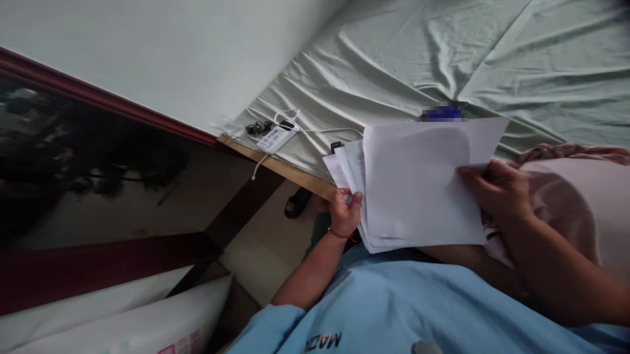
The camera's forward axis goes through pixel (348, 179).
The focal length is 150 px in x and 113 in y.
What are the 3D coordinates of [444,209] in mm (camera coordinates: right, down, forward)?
(186, 76, 298)

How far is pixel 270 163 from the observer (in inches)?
19.56

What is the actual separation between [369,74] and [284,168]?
0.47m

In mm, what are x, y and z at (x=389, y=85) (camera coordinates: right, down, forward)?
(123, -359, 450)

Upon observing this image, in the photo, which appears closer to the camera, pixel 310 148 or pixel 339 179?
pixel 339 179

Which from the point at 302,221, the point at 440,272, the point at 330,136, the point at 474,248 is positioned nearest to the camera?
the point at 440,272

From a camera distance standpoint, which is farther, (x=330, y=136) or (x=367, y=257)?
(x=330, y=136)

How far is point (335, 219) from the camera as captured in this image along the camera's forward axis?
317mm

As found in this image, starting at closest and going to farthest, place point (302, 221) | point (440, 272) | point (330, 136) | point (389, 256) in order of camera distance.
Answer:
point (440, 272) < point (389, 256) < point (330, 136) < point (302, 221)

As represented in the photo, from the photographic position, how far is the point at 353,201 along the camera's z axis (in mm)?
319

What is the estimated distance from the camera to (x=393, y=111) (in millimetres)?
425

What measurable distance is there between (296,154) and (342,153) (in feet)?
0.76

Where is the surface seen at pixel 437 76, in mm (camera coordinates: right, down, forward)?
(243, -365, 414)

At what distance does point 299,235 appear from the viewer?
36.94 inches

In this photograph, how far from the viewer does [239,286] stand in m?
1.01

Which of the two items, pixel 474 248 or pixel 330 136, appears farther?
pixel 330 136

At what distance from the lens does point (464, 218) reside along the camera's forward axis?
29.2cm

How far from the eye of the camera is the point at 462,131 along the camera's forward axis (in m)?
0.24

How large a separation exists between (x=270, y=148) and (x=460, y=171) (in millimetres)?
499

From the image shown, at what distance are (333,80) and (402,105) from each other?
0.906 ft

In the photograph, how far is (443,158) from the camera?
27.6 centimetres

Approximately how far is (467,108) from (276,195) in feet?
3.77

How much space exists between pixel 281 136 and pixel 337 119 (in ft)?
0.61
